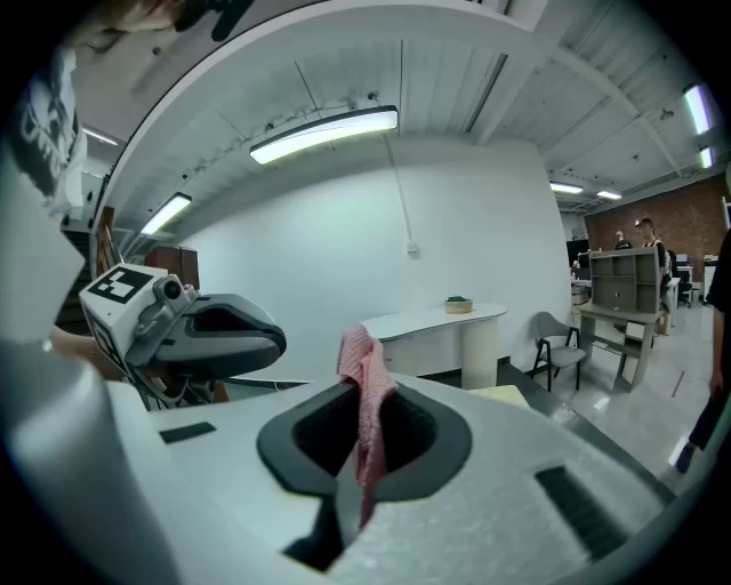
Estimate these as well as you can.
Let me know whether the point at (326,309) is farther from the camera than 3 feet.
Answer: Yes.
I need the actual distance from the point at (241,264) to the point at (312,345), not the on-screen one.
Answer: 4.2 feet.
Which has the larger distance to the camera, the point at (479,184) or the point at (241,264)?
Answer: The point at (241,264).
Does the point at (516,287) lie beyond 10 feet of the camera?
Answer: No.
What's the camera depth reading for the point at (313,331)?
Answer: 5.6 feet.
